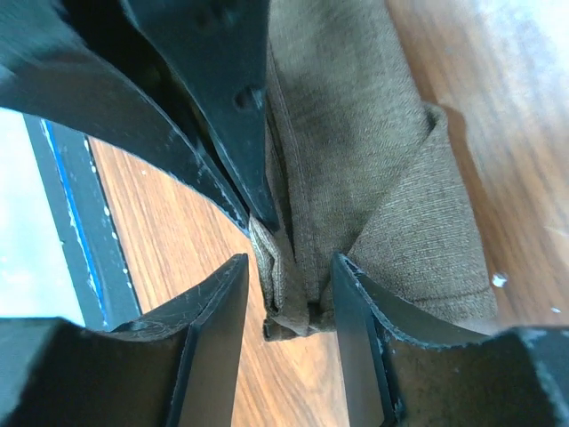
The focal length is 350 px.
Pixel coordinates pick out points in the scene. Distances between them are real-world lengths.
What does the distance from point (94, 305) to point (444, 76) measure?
37.5 centimetres

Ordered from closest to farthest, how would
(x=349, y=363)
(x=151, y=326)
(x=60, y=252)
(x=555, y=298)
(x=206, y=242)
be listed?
(x=151, y=326)
(x=349, y=363)
(x=555, y=298)
(x=206, y=242)
(x=60, y=252)

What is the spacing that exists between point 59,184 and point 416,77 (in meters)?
0.37

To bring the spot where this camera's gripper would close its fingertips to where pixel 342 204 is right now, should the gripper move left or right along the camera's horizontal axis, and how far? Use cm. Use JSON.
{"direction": "right", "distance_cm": 2.5}

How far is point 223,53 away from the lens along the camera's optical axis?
0.07 meters

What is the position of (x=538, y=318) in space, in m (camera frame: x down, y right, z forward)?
(0.039, 0.096, 0.135)

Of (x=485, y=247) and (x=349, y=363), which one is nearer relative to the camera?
(x=349, y=363)

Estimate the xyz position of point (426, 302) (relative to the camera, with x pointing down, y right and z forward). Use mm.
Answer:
(33, 53, 136)

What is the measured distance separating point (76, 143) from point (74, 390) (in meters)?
0.36

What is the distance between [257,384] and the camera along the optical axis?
238 millimetres

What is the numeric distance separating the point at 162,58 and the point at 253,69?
0.78 inches

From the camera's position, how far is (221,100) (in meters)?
0.08

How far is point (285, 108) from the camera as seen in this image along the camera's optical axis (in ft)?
0.57

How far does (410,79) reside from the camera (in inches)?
5.64

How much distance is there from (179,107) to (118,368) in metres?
0.06

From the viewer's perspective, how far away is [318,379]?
0.20 metres

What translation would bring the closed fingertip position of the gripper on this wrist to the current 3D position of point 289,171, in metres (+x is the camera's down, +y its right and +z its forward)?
(-0.041, 0.000, 0.023)

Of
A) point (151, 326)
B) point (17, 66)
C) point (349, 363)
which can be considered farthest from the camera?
point (349, 363)

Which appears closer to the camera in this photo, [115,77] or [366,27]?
[115,77]

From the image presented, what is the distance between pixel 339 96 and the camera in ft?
0.52

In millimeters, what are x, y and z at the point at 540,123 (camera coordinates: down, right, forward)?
(-35, 90, 125)

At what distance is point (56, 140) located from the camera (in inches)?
14.00

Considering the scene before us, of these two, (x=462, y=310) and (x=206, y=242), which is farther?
(x=206, y=242)

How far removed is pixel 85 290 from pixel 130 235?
11.5 cm

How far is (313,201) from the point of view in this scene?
0.565 feet

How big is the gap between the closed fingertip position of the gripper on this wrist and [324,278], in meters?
0.03

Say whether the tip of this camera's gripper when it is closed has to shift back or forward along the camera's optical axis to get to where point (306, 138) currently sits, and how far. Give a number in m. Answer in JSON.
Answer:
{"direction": "forward", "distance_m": 0.021}
